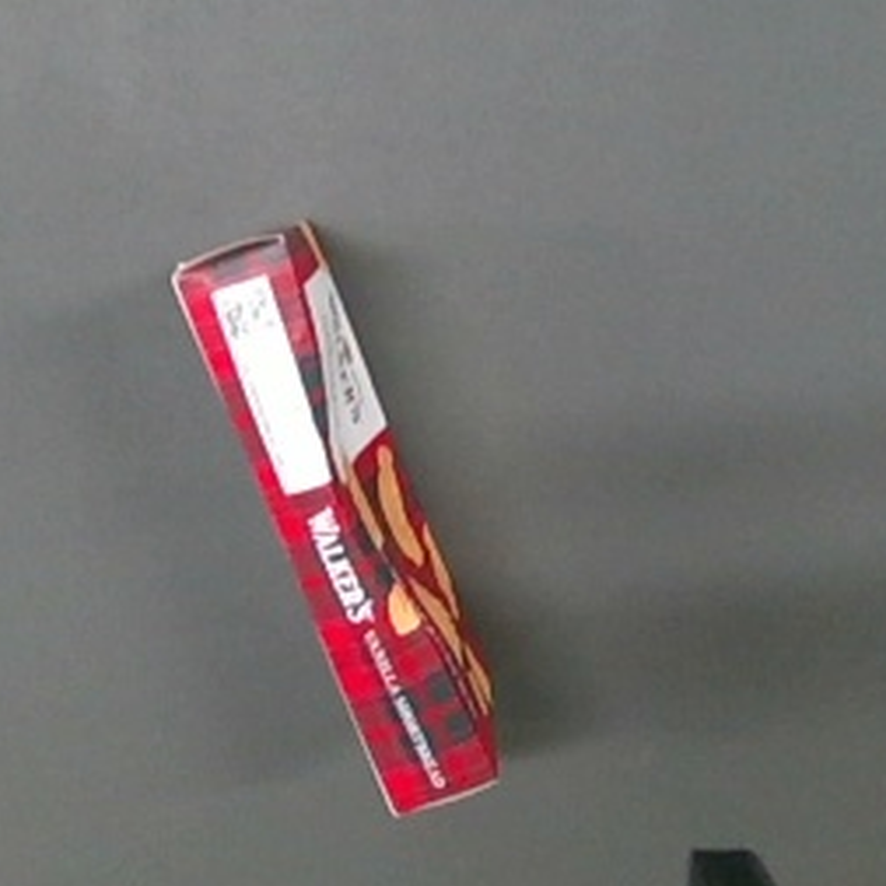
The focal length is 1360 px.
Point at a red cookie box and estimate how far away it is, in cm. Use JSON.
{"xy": [341, 520], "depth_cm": 47.1}
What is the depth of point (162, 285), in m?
0.559
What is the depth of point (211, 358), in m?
0.458
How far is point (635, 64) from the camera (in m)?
0.530
